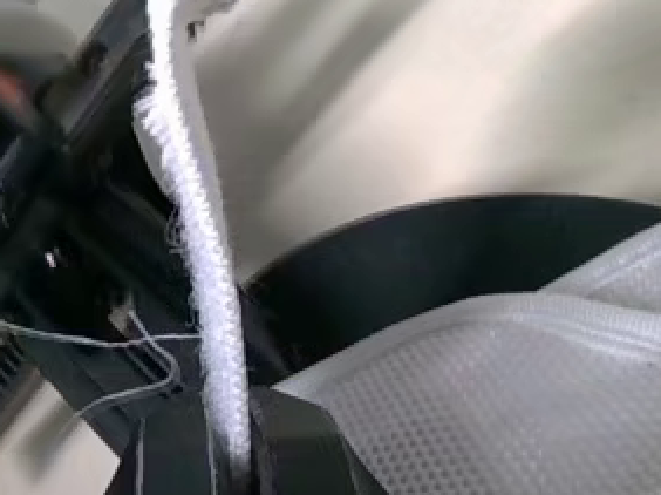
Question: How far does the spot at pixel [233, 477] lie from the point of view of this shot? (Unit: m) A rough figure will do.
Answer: Around 0.07 m.

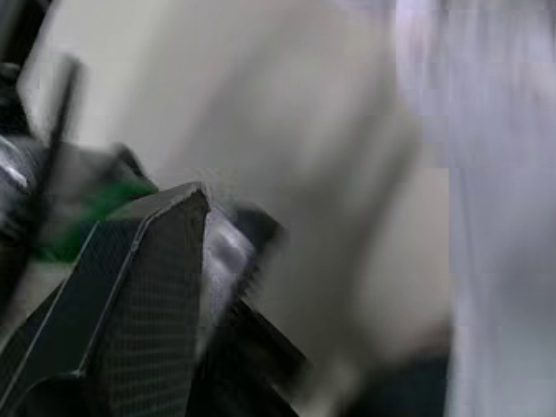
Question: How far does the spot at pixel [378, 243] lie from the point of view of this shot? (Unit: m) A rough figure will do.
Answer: Around 0.18 m.

